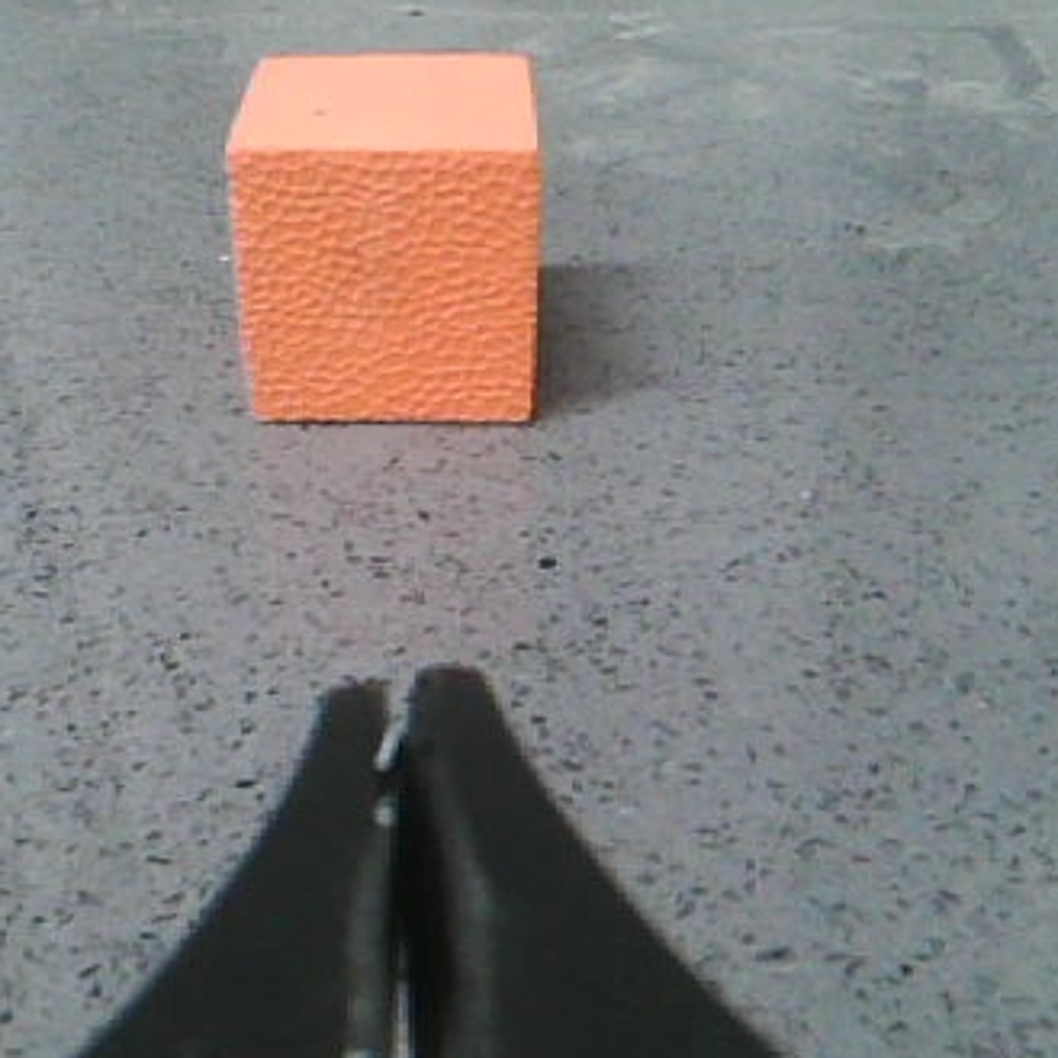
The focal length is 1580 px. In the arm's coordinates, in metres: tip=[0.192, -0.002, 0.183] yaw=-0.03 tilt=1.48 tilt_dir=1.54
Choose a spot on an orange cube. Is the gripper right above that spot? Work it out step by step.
Orange cube: pixel (384, 168)
Where the gripper would land: below the image
Error right in the image: about -0.007 m
Error up in the image: about 0.194 m
Image right, in the arm's axes = (cos(yaw), sin(yaw)) = (cos(-0.03), sin(-0.03)) = (1.000, -0.030)
Image up, in the arm's axes = (-sin(yaw), cos(yaw)) = (0.030, 1.000)
Move = error right * image right + error up * image up = -0.007 * (1.000, -0.030) + 0.194 * (0.030, 1.000) = (-0.001, 0.194) m
Target = tip + move = (0.192, -0.002) + (-0.001, 0.194) = (0.191, 0.192) m
Length of the move = sqrt((-0.001)^2 + 0.194^2) = 0.194 m
Lined up (within 0.02 m)? 0.194 >= 0.02, so no
